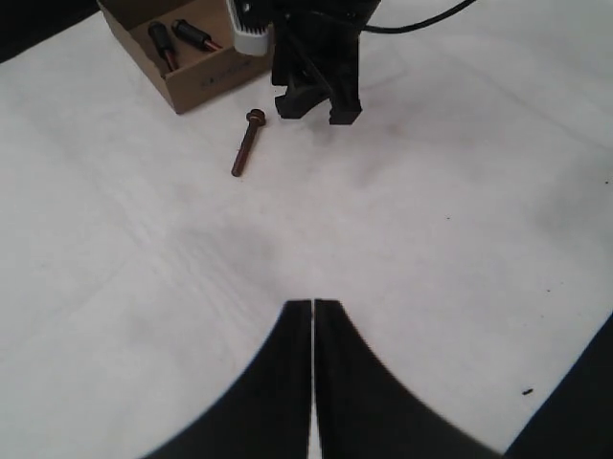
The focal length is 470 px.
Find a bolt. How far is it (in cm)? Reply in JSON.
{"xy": [247, 143], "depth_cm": 43.9}
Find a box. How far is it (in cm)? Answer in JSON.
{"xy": [206, 82], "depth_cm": 45.3}
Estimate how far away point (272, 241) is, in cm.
40.3
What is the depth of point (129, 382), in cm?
35.0
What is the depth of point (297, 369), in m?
0.084
